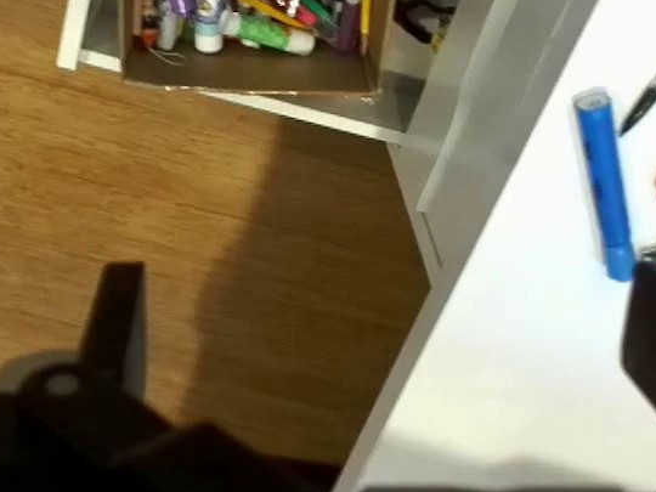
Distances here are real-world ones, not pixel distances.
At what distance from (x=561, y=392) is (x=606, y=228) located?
0.13 m

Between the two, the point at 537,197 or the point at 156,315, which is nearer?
the point at 537,197

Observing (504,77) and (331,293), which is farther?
(331,293)

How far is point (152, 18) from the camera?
69.4 cm

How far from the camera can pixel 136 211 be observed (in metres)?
1.38

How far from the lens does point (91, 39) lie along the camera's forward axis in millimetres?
746

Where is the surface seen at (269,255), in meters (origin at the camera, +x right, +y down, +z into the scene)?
(-0.098, 0.015, 1.447)

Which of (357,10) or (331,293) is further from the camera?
(331,293)

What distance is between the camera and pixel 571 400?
0.62 m

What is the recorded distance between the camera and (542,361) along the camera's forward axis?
0.60 metres

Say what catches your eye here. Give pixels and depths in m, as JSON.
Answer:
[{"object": "blue marker", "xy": [603, 187], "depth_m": 0.522}, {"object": "white desk", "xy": [531, 413], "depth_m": 0.625}]

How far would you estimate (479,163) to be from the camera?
1.985ft

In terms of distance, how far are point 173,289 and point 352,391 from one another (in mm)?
387

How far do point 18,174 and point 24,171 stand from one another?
11 millimetres

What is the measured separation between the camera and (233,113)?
1.30 m

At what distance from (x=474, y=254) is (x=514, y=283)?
3.4cm

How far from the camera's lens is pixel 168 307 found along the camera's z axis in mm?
1487

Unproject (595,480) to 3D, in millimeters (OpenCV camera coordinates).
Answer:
(185, 163, 662)
